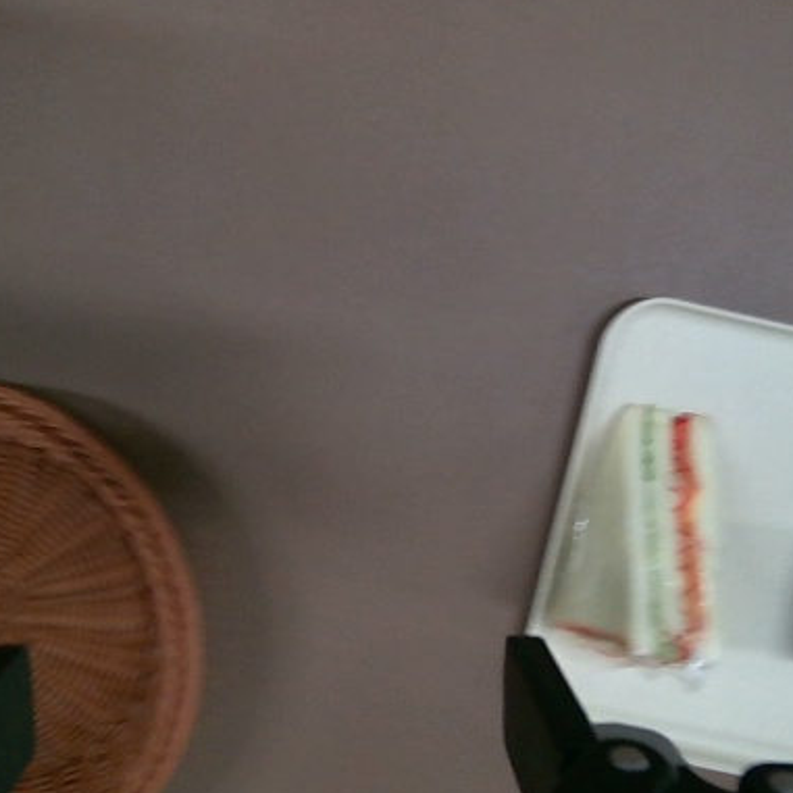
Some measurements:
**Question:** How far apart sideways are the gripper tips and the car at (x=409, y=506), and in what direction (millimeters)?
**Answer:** not visible

